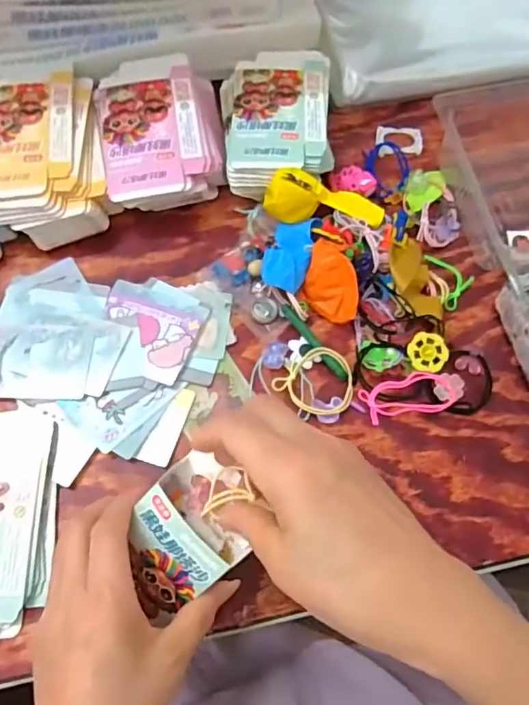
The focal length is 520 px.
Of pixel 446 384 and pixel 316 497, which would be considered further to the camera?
pixel 446 384

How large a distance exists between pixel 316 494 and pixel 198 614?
0.135 metres

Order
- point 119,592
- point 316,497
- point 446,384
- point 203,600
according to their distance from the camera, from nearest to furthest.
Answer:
point 316,497 < point 119,592 < point 203,600 < point 446,384

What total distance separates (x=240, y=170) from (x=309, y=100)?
10.1 cm

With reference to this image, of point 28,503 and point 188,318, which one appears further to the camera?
point 188,318

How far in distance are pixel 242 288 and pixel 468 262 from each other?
0.669 feet

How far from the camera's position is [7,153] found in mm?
442

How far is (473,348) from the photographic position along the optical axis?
429 millimetres

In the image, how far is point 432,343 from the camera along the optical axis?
1.376 ft

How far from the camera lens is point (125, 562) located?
0.957 feet

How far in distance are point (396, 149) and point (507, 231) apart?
5.06 inches

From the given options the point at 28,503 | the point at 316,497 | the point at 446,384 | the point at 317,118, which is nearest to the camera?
the point at 316,497

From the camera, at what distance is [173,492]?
328mm

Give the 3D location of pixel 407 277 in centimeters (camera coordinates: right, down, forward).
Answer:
(11.6, -6.2, 42.8)

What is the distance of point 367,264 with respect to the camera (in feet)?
1.422

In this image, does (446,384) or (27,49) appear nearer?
(446,384)

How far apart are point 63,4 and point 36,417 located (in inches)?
13.67

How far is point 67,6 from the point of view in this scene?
17.60 inches

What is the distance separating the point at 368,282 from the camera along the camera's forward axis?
436 mm

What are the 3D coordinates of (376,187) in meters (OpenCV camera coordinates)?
(0.104, -0.153, 0.485)

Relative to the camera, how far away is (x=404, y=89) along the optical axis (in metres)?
0.518

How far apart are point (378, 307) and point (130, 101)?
28.7 centimetres

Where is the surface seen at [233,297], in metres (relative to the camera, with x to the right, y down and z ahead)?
(-0.027, -0.048, 0.453)
